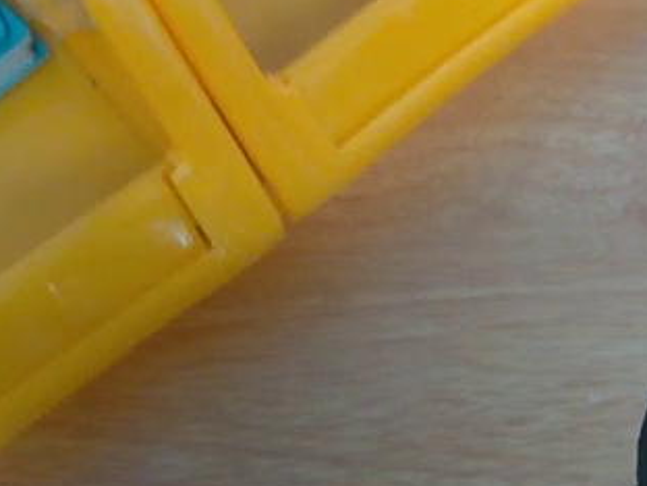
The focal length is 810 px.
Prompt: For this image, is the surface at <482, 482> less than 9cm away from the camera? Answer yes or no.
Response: no

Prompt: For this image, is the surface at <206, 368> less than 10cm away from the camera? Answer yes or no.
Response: no

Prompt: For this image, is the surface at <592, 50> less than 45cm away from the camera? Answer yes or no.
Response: yes

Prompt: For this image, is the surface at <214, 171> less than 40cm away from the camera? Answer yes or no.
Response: yes

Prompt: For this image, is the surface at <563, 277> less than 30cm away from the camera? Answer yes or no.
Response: yes

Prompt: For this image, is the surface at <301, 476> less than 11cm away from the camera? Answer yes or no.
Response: no

